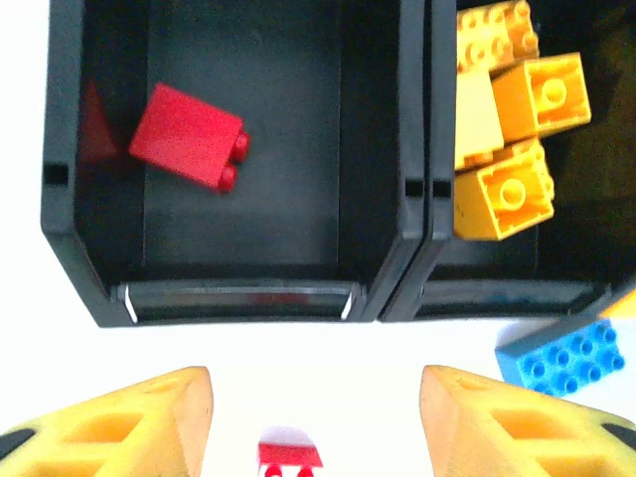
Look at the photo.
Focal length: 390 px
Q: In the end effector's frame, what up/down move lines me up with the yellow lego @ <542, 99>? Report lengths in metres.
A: 0.051 m up.
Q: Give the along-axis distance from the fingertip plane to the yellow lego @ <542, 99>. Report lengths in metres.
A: Approximately 0.130 m.
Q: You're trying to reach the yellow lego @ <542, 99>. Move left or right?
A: Right.
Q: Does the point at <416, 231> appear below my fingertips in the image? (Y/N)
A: N.
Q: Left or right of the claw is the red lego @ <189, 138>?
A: Left.
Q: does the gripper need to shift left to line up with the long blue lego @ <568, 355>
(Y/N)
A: N.
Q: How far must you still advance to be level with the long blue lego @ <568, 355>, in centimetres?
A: Approximately 9.4 cm.
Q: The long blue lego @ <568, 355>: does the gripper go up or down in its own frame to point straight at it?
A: Down.
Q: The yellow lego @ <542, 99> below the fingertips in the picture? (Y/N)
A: N.
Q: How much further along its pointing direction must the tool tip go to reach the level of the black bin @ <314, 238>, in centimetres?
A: Approximately 11.9 cm.
